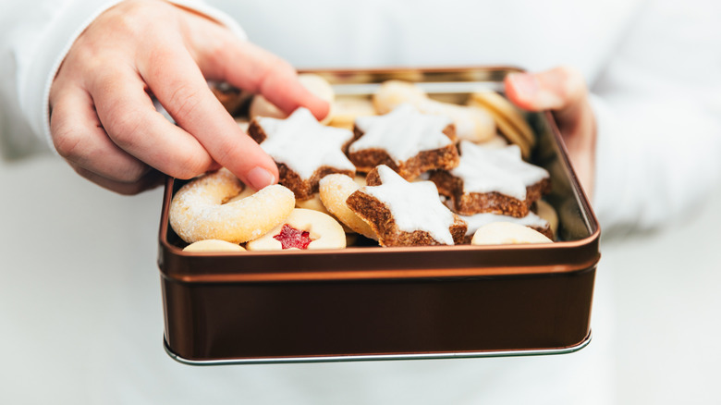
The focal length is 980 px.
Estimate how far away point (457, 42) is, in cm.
65.4
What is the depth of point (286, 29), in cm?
64.3
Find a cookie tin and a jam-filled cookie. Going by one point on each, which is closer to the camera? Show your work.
Cookie tin: at (391, 277), depth ≈ 41.3 cm
Jam-filled cookie: at (302, 233), depth ≈ 46.1 cm
Depths: 41.3 < 46.1
Answer: cookie tin
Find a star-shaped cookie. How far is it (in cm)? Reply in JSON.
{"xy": [405, 211], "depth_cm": 44.9}
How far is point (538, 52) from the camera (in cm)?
65.6
